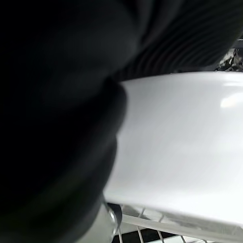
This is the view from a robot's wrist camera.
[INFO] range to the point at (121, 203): 12.8 cm
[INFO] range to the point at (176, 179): 10.2 cm
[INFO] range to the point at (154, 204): 10.8 cm
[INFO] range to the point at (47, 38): 7.0 cm
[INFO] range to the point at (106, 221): 12.4 cm
